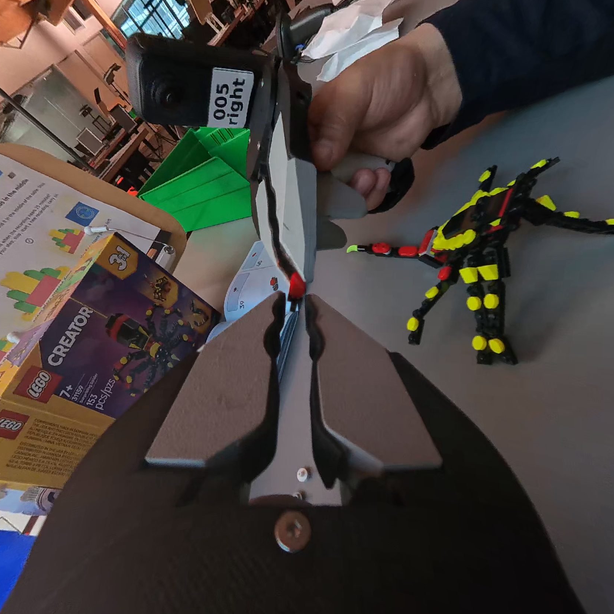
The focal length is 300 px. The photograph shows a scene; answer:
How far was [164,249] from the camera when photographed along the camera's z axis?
1.220 ft

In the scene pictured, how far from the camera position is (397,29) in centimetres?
46.2

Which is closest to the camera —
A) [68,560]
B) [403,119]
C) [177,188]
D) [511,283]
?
[68,560]

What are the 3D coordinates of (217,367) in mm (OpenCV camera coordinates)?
(-27, 18, 87)

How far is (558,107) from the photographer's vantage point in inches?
10.23

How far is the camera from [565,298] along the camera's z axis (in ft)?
0.573

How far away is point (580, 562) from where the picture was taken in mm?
116

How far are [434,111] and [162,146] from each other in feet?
19.262

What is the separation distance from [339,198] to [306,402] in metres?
0.146

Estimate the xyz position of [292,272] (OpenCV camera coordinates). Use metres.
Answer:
(-0.008, -0.018, 0.164)

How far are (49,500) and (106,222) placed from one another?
304 mm

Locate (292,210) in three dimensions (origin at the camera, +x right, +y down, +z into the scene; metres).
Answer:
(-0.008, -0.050, 0.159)

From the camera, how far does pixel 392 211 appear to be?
0.977 ft

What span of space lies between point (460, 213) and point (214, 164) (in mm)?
316

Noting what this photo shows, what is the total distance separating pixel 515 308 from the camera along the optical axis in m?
0.186

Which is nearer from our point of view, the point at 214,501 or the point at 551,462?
the point at 214,501

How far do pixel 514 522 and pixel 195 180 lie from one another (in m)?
0.482

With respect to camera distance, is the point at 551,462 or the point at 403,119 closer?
the point at 551,462

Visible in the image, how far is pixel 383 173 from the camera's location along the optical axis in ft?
0.742

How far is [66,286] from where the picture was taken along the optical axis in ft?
0.811

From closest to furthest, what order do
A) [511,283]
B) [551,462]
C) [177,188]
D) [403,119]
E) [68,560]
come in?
[68,560] → [551,462] → [511,283] → [403,119] → [177,188]

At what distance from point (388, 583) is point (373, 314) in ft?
0.670
